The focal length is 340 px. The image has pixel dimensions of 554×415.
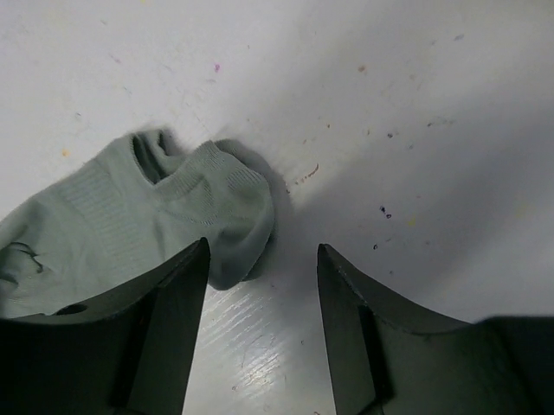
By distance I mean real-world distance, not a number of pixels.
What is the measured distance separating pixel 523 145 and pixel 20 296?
263 mm

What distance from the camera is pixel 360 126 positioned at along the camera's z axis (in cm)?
14.9

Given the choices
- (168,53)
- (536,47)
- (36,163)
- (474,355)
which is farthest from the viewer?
(36,163)

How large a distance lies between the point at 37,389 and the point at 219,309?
0.12 meters

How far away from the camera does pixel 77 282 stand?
189 millimetres

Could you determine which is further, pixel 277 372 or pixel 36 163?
pixel 36 163

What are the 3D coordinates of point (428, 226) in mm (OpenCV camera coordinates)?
(66, 7, 146)

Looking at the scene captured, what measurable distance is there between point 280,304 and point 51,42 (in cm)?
18.5

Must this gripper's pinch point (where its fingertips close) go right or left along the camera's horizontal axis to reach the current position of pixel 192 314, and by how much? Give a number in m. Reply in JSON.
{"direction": "left", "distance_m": 0.024}

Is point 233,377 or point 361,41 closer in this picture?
point 361,41

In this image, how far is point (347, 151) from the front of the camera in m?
0.15

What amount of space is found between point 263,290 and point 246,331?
2.3 centimetres

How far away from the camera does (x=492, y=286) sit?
0.14 m

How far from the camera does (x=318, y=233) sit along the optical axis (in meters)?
0.16

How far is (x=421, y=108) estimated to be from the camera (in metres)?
0.14

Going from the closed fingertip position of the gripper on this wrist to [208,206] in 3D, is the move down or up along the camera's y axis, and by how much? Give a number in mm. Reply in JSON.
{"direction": "up", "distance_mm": 19}

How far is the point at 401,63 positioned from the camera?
5.64 inches

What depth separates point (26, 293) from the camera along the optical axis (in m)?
0.19

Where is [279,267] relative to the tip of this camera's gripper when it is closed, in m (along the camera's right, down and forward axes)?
(0.008, 0.010, 0.013)

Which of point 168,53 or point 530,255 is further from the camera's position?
point 168,53

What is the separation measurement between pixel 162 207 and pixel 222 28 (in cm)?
9.1

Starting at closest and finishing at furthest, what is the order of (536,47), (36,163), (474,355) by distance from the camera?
(474,355)
(536,47)
(36,163)

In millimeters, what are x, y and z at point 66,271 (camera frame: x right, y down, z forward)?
(-118, 35, 190)

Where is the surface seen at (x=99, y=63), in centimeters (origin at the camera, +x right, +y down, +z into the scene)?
(-9.2, -7.7, 17.6)

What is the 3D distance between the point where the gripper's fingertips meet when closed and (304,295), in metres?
0.03

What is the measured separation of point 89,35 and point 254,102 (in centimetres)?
9.9

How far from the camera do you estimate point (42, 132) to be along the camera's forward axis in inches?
7.36
